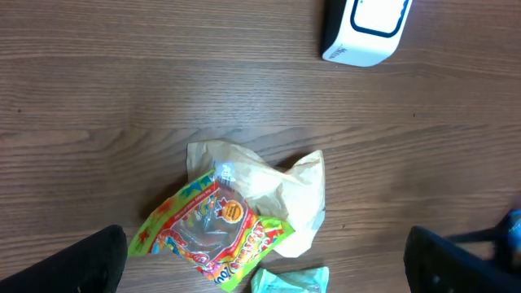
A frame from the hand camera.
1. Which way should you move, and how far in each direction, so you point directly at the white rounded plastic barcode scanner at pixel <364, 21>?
Right 127mm, up 69mm
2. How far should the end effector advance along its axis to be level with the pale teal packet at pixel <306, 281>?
183mm
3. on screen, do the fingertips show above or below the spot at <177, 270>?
Above
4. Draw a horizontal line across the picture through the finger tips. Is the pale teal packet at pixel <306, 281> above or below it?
Below
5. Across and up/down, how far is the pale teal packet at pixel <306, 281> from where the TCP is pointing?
Right 64mm, down 266mm
